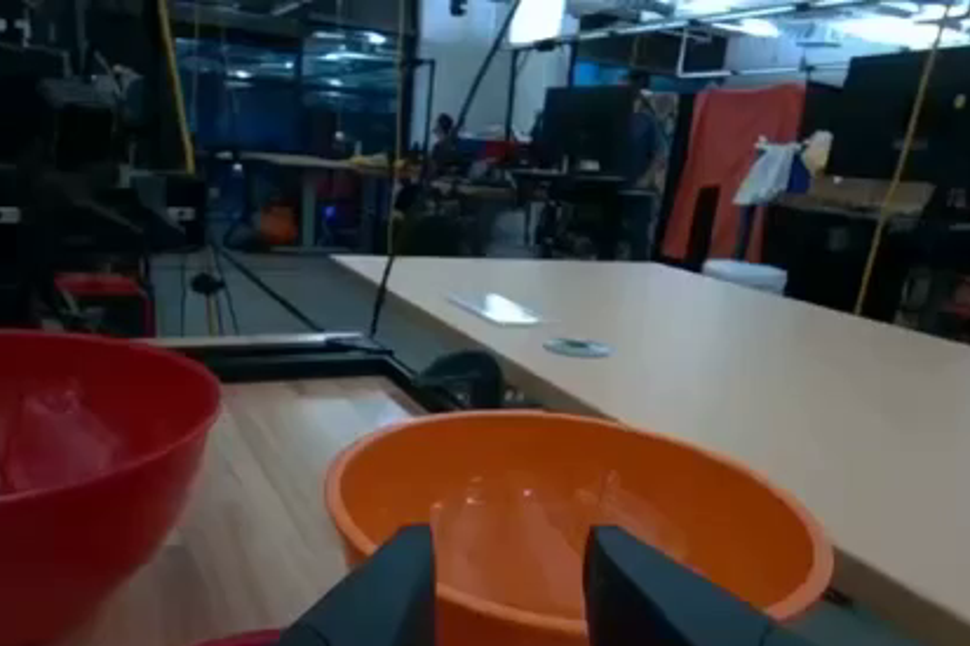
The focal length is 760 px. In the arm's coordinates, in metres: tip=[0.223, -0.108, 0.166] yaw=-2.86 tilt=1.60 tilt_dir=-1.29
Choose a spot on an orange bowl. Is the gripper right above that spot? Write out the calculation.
Orange bowl: pixel (515, 478)
Spot straight below the gripper: below the picture
Gap right in the picture ~ 0.047 m
Gap up in the picture ~ 0.312 m
Picture right, in the arm's axes = (cos(yaw), sin(yaw)) = (cos(-2.86), sin(-2.86)) = (-0.961, -0.278)
Picture up, in the arm's axes = (-sin(yaw), cos(yaw)) = (0.278, -0.961)
Move = gap right * picture right + gap up * picture up = 0.047 * (-0.961, -0.278) + 0.312 * (0.278, -0.961) = (0.042, -0.313) m
Target = tip + move = (0.223, -0.108) + (0.042, -0.313) = (0.265, -0.421) m
Distance to move = sqrt(0.042**2 + (-0.313)**2) = 0.316 m
Lined up (within 0.02 m)? 0.316 >= 0.02, so no
